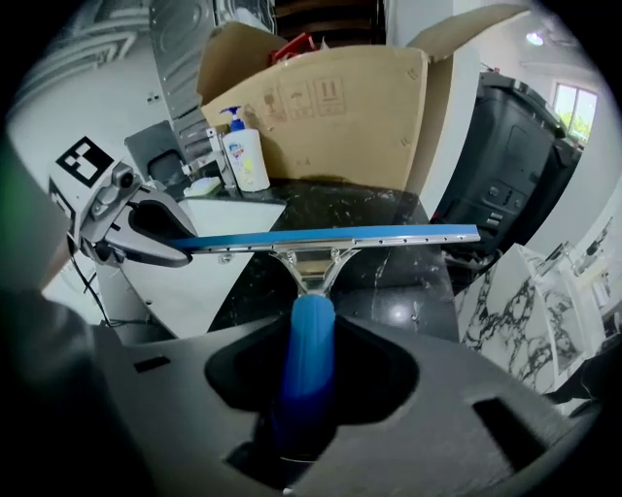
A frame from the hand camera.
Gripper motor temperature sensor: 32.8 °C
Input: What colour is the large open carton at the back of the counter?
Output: The large open carton is brown.
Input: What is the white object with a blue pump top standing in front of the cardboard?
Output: A pump bottle
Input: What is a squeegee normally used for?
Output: A squeegee is normally used for wiping water off smooth surfaces such as windows.
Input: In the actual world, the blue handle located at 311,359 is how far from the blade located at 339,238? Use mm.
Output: 95
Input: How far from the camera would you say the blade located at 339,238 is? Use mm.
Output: 128
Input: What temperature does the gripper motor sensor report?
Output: The gripper motor sensor reports a temperature of 32.8 °C.
